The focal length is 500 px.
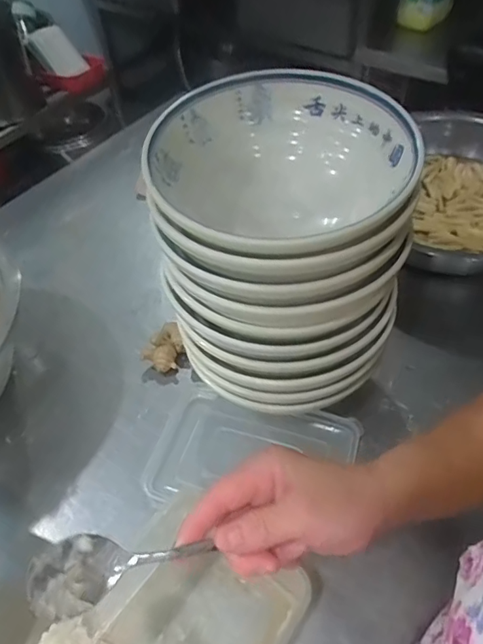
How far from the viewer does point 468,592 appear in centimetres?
23.6

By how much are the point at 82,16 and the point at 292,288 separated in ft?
7.42

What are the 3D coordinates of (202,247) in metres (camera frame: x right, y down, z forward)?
(-0.028, -0.053, 0.357)

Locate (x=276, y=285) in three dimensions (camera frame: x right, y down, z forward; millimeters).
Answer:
(25, -26, 361)

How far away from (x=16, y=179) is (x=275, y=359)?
5.582 ft

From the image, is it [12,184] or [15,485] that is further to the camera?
[12,184]

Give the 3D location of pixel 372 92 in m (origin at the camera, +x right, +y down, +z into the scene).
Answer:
(0.109, -0.190, 0.418)

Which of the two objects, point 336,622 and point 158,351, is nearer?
point 336,622

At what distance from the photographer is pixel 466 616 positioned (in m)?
0.23

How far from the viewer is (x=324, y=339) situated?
0.42 meters

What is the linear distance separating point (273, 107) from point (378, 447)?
37.1cm

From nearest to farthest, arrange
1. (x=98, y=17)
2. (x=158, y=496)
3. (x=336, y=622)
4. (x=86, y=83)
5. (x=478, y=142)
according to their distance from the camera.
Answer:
1. (x=336, y=622)
2. (x=158, y=496)
3. (x=478, y=142)
4. (x=86, y=83)
5. (x=98, y=17)

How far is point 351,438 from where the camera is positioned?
552mm

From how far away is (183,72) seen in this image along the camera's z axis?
2101 millimetres

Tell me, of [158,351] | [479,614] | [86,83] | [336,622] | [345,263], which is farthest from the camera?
[86,83]

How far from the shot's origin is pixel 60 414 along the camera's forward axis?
61.0 centimetres

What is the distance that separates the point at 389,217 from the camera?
35.6 centimetres

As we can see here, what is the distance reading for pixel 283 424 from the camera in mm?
568

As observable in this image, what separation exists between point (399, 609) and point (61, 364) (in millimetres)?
480

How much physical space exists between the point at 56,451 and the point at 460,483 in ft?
1.41

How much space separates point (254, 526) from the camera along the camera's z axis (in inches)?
11.88

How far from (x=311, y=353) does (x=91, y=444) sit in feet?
0.98
